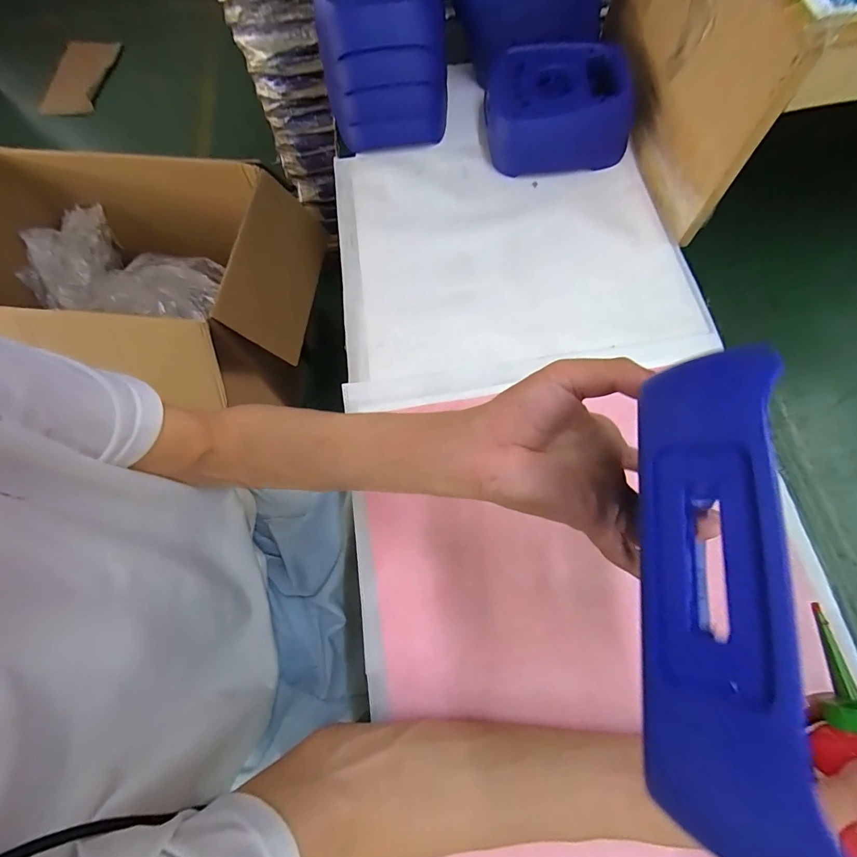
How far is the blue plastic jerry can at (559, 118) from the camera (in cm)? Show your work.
Endpoints: (484, 109), (634, 109)
Physical span ~ 19.5 cm
Span in the image = 634 - 484 = 150 px
Focal length ~ 410 px
Distance = focal length * physical span / span in the image = 410 * 19.5 / 150 = 53.3 cm
